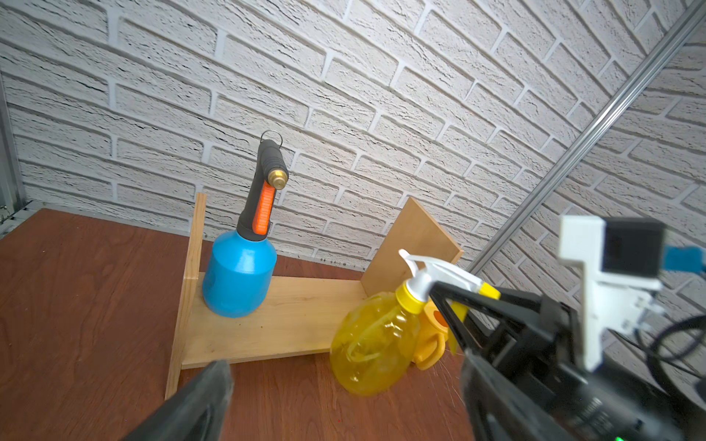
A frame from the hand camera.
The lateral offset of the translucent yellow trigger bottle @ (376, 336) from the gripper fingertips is 3 centimeters to the right.
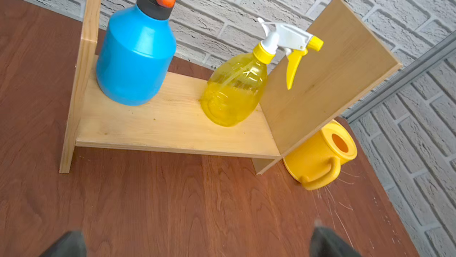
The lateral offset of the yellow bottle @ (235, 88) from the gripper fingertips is 5 centimeters to the right.
